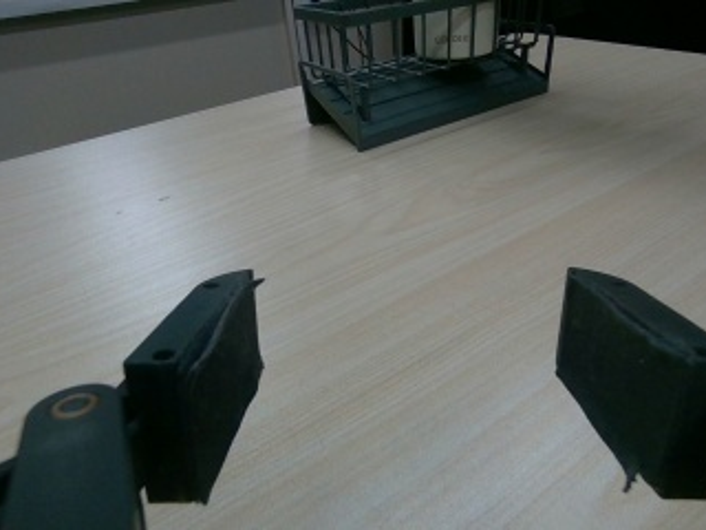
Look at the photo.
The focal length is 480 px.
Is point (499, 420) at a shallower depth than the basket at (424, 76)?
Yes.
How much extra distance from the camera does point (393, 109) have compared with point (51, 380)?
20.7cm.
Compare the depth of point (314, 226) and point (316, 89); which is closer to the camera?
Point (314, 226).
I'd like the distance from the camera to point (23, 179).
42.8cm.
How long would a straight line from the basket at (424, 76) to point (393, 109) be?
7.3cm.
